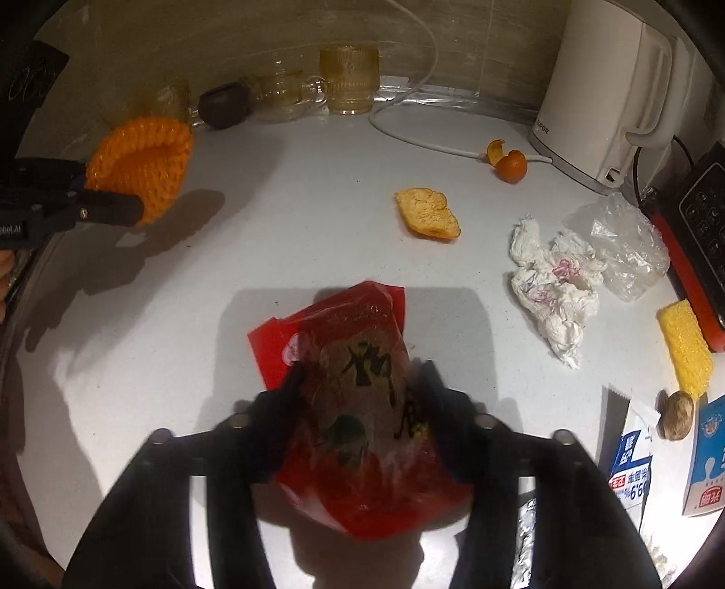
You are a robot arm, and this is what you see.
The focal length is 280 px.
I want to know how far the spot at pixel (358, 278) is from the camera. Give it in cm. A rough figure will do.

16 centimetres

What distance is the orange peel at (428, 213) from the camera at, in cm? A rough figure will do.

17 centimetres

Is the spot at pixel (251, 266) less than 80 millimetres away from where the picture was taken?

no

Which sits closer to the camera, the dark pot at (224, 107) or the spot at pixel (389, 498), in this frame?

the spot at pixel (389, 498)

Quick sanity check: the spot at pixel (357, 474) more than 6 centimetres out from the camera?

yes

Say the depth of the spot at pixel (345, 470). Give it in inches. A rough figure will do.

4 inches

